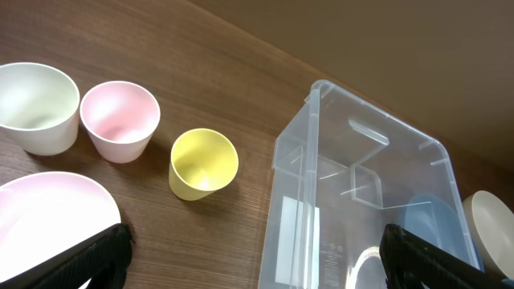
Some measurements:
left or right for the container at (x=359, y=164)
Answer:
right
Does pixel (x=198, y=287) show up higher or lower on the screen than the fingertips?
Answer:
lower
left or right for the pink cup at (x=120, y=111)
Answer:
left
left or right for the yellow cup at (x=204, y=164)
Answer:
left
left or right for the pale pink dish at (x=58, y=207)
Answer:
left
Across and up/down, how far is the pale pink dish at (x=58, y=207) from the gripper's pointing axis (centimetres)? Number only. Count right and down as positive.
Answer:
(-21.3, 10.9)
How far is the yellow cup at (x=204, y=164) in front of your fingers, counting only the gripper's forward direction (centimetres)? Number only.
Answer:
24.1
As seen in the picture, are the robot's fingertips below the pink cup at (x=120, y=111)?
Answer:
yes
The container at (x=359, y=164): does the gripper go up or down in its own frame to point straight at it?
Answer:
down
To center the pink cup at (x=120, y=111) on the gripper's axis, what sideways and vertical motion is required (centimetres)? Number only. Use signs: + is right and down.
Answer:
(-17.0, 3.1)
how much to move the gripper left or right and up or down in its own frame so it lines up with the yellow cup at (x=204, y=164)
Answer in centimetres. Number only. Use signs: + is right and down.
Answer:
(-7.4, 11.0)
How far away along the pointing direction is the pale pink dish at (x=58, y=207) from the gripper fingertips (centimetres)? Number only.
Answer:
14.7
